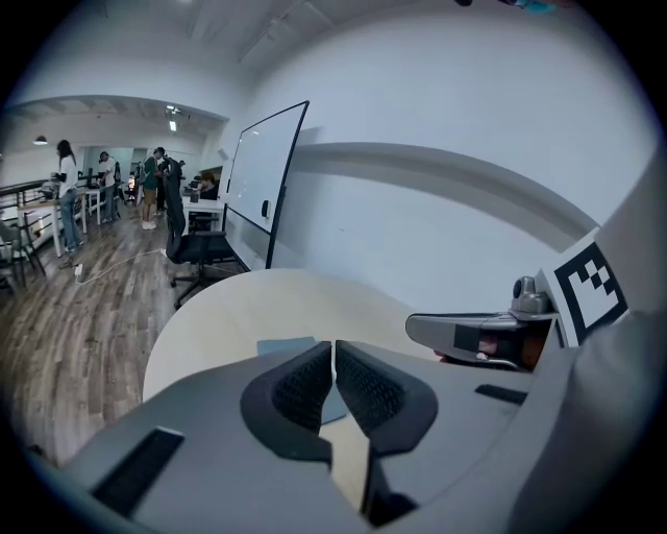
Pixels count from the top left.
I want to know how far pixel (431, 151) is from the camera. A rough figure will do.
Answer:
57 cm.
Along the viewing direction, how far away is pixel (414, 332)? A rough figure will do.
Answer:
14 cm.
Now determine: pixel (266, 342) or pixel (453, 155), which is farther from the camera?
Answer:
Pixel (453, 155).
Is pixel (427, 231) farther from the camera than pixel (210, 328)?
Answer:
Yes.
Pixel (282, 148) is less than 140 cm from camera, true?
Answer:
Yes.
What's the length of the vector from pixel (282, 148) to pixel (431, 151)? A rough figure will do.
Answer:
90 cm.
